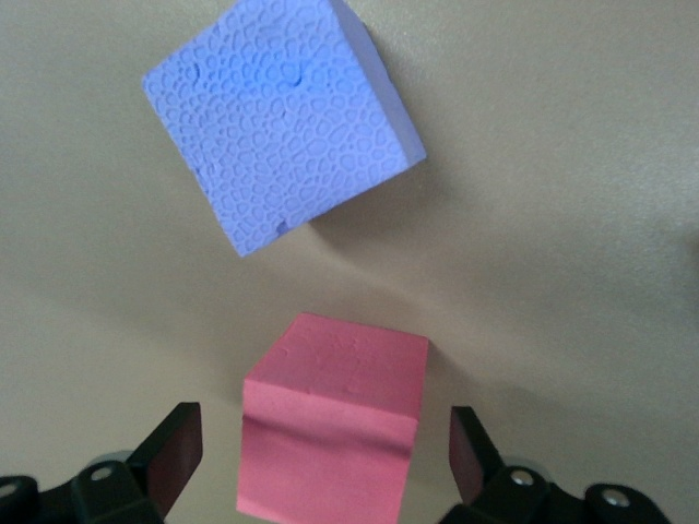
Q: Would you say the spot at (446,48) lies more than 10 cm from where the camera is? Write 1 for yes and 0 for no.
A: 1
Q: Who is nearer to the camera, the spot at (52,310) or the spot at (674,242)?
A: spot at (674,242)
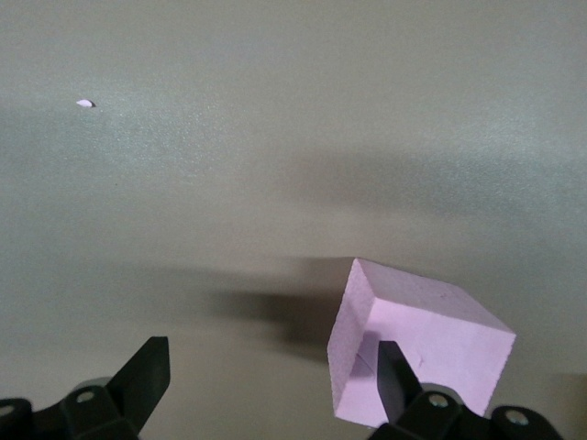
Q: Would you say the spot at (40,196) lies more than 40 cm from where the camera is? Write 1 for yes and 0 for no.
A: 0
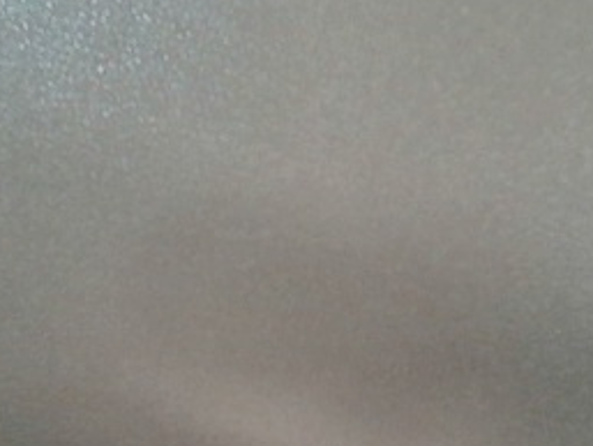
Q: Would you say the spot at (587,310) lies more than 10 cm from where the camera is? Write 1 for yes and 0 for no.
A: 1
